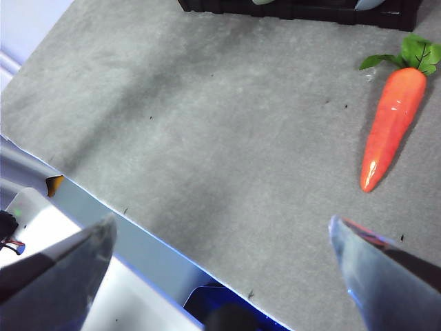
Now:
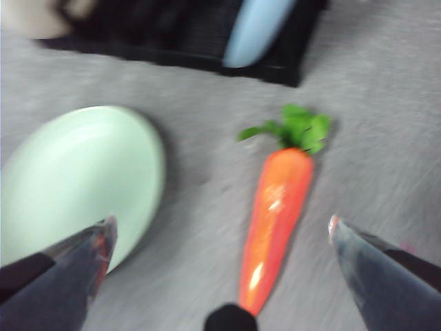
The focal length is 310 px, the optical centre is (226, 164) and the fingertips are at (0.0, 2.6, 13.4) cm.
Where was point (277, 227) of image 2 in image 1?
[394, 126]
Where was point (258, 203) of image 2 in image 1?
[379, 108]
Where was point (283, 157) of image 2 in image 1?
[403, 74]
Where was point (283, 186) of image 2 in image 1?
[401, 95]
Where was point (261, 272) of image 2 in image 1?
[379, 159]
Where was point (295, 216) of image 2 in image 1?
[410, 120]
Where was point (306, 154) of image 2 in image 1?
[422, 74]
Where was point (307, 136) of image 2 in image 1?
[424, 60]
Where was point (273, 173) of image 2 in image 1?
[394, 85]
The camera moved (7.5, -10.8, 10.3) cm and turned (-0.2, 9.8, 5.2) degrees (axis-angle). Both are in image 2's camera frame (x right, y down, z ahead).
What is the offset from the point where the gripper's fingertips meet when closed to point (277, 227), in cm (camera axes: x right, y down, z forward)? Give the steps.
Match in image 1: (394, 126)
Lens distortion: small
With the camera's turn undone = (394, 126) rotated by (0.2, -9.8, -5.2) degrees = (327, 116)
Parallax in y = 116 − 227 = -111 px
Pixels from centre = 116 − 164 = -48 px
Depth = (focal length × move down − pixels from centre × move ahead) ÷ parallax = (310 × (-10.8) − (-48) × 10.3) ÷ (-111) = (-3348 − (-494.4)) ÷ (-111) = -2853.6 ÷ (-111) = 25.7 cm
Right of the camera = (x − centre x) × depth ÷ focal length = (277 − 226) × 25.7 ÷ 310 = 4.2 cm
Down from the camera = (y − centre y) × depth ÷ focal length = (227 − 164) × 25.7 ÷ 310 = 5.2 cm
From the fingertips = (right, down, depth) − fingertips = (4.2, 5.2, 25.7) − (0.0, 2.6, 13.4) = (4.2, 2.6, 12.3) cm
Is that point where the fingertips would close? no
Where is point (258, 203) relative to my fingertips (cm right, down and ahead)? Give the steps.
Match in image 1: (379, 108)
Lens distortion: small
With the camera's turn undone = (379, 108) rotated by (0.2, -9.8, -5.2) degrees = (313, 100)
Parallax in y = 100 − 203 = -103 px
Pixels from centre = 100 − 164 = -64 px
Depth = (focal length × move down − pixels from centre × move ahead) ÷ parallax = (310 × (-10.8) − (-64) × 10.3) ÷ (-103) = (-3348 − (-659.2)) ÷ (-103) = -2688.8 ÷ (-103) = 26.1 cm
Right of the camera = (x − centre x) × depth ÷ focal length = (258 − 226) × 26.1 ÷ 310 = 2.7 cm
Down from the camera = (y − centre y) × depth ÷ focal length = (203 − 164) × 26.1 ÷ 310 = 3.3 cm
From the fingertips = (right, down, depth) − fingertips = (2.7, 3.3, 26.1) − (0.0, 2.6, 13.4) = (2.7, 0.7, 12.7) cm
Is that point where the fingertips would close? no
